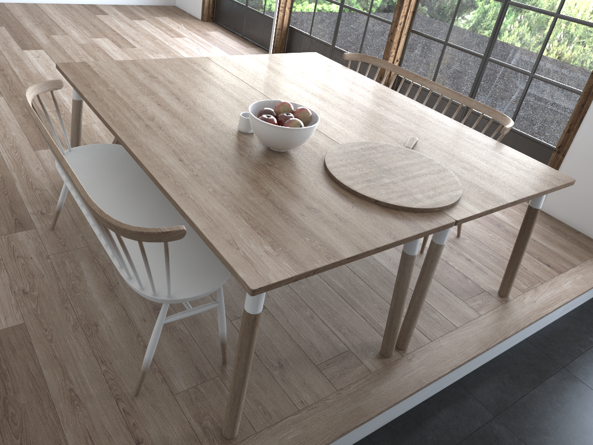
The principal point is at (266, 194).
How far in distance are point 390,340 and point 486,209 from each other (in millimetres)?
704

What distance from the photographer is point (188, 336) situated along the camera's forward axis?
225 centimetres

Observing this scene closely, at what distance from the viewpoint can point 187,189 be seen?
6.15 ft

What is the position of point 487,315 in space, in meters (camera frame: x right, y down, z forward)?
(1.15, 0.63, 2.67)

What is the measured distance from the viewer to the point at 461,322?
2595mm

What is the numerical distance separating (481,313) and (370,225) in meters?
1.23

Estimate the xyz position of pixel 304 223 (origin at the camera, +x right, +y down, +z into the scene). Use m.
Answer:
(0.13, 0.10, 1.79)

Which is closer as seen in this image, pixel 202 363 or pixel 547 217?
pixel 202 363

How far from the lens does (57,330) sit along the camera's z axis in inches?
85.9

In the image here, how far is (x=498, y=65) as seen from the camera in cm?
401

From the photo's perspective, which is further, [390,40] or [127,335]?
[390,40]

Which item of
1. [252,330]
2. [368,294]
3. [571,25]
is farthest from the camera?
[571,25]

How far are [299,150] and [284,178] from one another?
0.28 meters

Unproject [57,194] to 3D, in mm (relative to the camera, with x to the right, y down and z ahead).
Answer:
(-1255, -1, 3058)

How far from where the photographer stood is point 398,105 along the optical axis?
3039 millimetres

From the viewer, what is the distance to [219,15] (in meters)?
7.27

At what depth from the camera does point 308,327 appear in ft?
7.91

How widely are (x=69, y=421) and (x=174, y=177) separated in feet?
3.13

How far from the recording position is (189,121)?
7.88ft

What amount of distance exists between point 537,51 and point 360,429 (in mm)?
3074

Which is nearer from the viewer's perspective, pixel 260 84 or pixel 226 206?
pixel 226 206

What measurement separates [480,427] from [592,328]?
1.18m

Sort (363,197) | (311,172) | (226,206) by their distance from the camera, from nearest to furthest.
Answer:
(226,206)
(363,197)
(311,172)
